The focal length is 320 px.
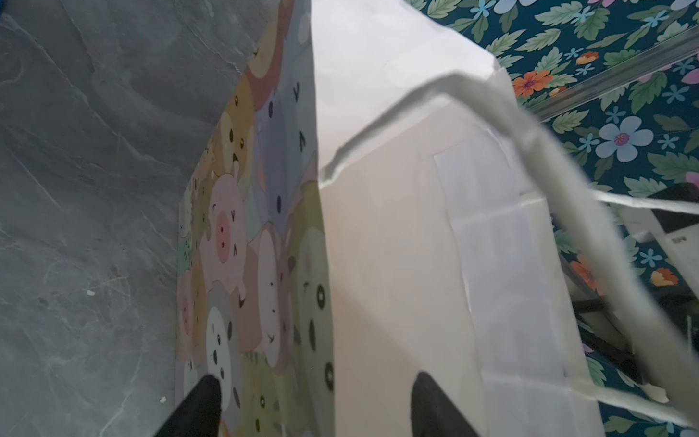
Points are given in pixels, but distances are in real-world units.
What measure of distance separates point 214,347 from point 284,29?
0.540 feet

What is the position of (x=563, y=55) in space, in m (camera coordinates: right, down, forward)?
(0.423, -0.305, 0.673)

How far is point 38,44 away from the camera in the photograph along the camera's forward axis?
25.9cm

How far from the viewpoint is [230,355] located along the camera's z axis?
0.525 feet

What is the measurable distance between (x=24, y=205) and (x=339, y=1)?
29.5 centimetres

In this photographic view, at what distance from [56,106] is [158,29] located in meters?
0.133

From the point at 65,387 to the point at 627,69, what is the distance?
1.000m

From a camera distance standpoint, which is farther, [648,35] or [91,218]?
[648,35]

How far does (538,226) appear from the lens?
15.6 centimetres

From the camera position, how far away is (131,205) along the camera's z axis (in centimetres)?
28.0

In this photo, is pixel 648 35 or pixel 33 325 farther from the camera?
pixel 648 35

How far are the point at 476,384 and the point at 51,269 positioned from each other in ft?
1.027

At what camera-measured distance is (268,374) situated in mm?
120

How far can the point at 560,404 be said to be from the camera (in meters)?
0.150

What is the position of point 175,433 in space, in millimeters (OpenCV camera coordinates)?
(-37, 42, 66)

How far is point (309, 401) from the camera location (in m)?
0.091

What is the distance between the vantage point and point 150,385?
26.2 centimetres

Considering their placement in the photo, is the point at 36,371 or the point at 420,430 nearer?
the point at 420,430

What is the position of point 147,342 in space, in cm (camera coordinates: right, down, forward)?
(-17.6, 10.0, 26.7)

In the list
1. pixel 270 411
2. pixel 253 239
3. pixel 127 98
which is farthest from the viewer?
pixel 127 98

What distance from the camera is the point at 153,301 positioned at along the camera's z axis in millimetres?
275

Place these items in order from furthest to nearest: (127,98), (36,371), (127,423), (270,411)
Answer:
(127,98) → (127,423) → (36,371) → (270,411)

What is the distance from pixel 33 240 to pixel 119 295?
76mm
